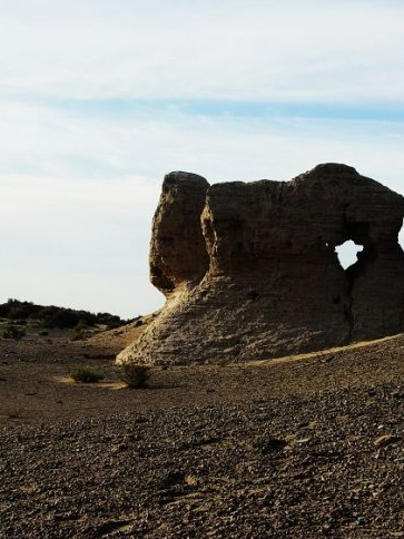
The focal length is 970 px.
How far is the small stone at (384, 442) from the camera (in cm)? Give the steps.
Endpoints: (372, 446), (398, 435)
Real size: about 30.2 cm
Size in the image = sqrt((398 - 372)^2 + (446 - 435)^2) = 28 px
Depth = focal length * real size / size in the image = 970 * 30.2 / 28 = 1046.2 cm
